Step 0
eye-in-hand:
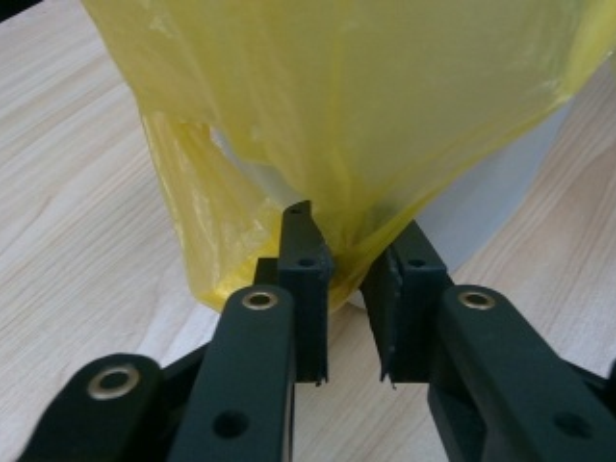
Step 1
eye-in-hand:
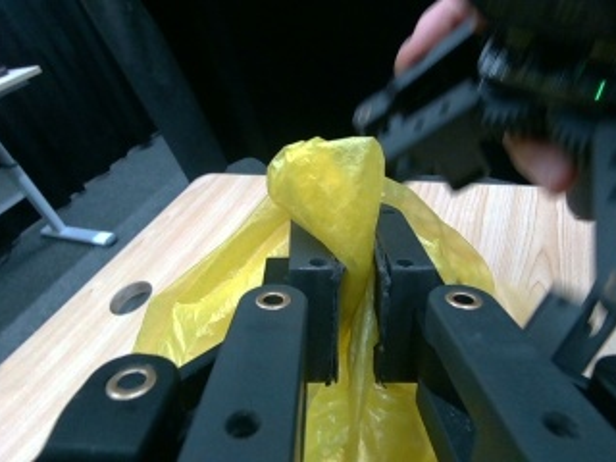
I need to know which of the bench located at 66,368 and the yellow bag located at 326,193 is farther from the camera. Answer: the bench
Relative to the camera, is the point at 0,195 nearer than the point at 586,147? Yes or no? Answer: no
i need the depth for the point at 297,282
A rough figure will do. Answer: 8 centimeters
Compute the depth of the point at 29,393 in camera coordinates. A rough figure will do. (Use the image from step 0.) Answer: 17 centimeters
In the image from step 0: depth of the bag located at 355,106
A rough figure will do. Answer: 8 centimeters
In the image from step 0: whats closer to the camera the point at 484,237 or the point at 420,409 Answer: the point at 420,409
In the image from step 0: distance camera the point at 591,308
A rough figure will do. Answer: 16 centimeters
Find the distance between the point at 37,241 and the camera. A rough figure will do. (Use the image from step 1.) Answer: 200 centimeters
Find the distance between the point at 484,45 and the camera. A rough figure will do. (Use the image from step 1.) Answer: 15 centimeters
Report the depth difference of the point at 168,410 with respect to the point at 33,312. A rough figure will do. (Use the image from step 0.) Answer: -13 centimeters
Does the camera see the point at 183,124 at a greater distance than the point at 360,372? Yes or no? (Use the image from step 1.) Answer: yes
